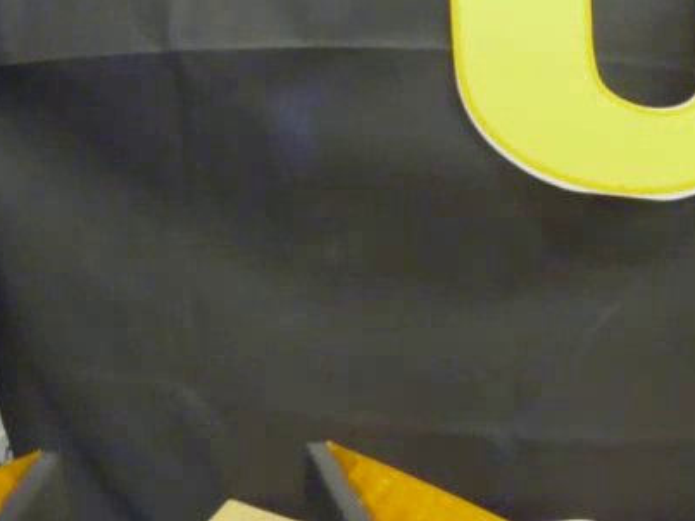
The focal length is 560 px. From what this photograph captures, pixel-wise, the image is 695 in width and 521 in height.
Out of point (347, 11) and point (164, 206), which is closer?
point (347, 11)

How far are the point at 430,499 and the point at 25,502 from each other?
96 millimetres

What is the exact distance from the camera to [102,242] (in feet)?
1.72

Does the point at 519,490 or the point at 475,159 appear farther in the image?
the point at 519,490

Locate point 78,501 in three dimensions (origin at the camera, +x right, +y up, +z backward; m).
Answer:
(-0.374, -0.433, -0.696)

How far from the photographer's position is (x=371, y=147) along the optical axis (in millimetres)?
455

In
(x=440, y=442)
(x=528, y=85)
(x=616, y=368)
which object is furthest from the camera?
(x=440, y=442)

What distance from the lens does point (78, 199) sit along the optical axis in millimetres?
512

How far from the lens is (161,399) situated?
58.7 cm

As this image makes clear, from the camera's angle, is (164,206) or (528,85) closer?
(528,85)

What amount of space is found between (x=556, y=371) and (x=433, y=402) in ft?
0.41

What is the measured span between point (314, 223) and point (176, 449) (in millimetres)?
367

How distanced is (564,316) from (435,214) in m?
0.16

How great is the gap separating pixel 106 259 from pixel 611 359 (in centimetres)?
51.9

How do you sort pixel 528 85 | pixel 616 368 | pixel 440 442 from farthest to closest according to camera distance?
pixel 440 442
pixel 616 368
pixel 528 85

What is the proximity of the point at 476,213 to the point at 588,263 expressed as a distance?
0.12m

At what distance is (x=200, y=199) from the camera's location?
49.6cm

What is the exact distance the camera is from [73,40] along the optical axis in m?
0.45

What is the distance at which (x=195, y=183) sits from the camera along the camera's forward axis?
492mm

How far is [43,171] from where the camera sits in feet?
1.66

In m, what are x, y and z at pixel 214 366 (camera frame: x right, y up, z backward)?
(-0.134, -0.128, -0.555)

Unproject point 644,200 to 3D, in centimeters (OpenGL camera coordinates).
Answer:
(25.9, 4.8, -42.3)

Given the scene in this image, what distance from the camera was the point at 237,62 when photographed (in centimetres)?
44.7
